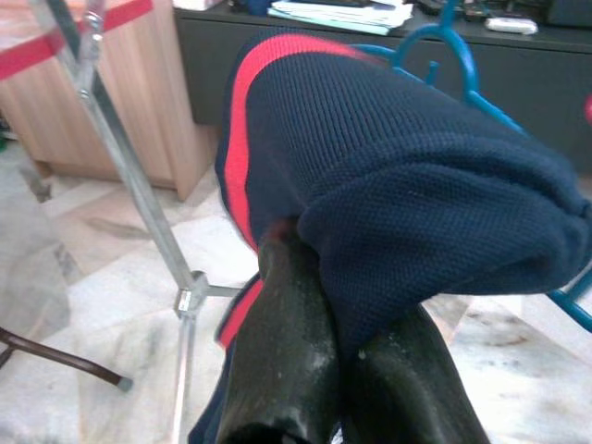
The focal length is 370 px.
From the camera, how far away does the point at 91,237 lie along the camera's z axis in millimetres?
1112

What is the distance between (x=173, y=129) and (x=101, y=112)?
759 mm

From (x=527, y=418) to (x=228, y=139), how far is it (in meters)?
0.938

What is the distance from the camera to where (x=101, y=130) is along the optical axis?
0.405 m

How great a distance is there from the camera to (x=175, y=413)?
25.27 inches

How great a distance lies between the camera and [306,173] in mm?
75

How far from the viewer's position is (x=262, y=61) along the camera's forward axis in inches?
4.05

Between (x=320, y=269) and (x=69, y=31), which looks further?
(x=69, y=31)

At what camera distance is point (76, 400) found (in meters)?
0.784

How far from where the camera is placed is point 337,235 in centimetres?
6.2

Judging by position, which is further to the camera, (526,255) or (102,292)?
(102,292)

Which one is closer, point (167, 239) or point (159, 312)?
point (167, 239)

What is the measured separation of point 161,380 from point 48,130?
86.9 cm

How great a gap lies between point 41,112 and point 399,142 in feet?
4.435

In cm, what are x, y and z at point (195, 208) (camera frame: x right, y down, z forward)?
(-33.5, -5.7, 122.6)

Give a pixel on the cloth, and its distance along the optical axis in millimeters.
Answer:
(399,185), 57 millimeters

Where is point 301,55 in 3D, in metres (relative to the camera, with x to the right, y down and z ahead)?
(0.001, -0.043, 0.094)

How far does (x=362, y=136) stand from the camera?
67 millimetres
